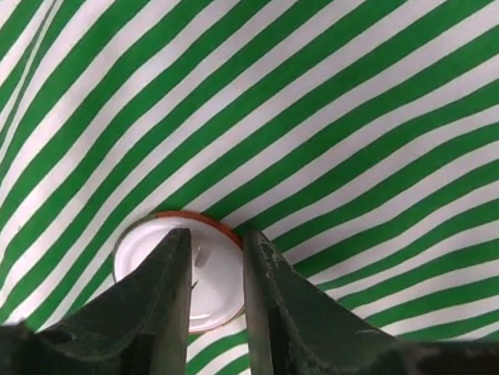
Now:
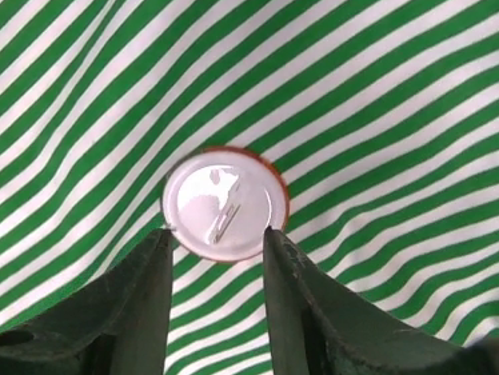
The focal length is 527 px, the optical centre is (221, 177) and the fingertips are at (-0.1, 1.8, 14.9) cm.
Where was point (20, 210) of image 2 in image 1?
out of view
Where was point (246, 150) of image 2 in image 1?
[203, 215]
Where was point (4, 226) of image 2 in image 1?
out of view
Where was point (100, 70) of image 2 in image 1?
[27, 136]
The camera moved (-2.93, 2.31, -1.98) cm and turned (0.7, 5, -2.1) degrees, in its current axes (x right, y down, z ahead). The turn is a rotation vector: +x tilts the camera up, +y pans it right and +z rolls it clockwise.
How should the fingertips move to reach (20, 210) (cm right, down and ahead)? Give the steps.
Match in image 1: out of view, so can't triangulate
Depth by eye ≈ 18.8 cm
Right of the camera = (x - centre x) × depth / focal length = (20 - 221) × 18.8 / 527 = -7.2 cm
Down from the camera = (y - centre y) × depth / focal length = (210 - 177) × 18.8 / 527 = 1.2 cm
From the fingertips = (right, down, depth) - fingertips = (-7.2, 1.2, 18.8) - (-0.1, 1.8, 14.9) = (-7.1, -0.6, 3.9) cm
Between the fingers? no
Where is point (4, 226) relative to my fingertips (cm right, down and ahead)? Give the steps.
Match in image 1: out of view, so can't triangulate
Depth by eye ≈ 19.3 cm
Right of the camera = (x - centre x) × depth / focal length = (4 - 221) × 19.3 / 527 = -7.9 cm
Down from the camera = (y - centre y) × depth / focal length = (226 - 177) × 19.3 / 527 = 1.8 cm
From the fingertips = (right, down, depth) - fingertips = (-7.9, 1.8, 19.3) - (-0.1, 1.8, 14.9) = (-7.8, 0.0, 4.4) cm
Between the fingers? no
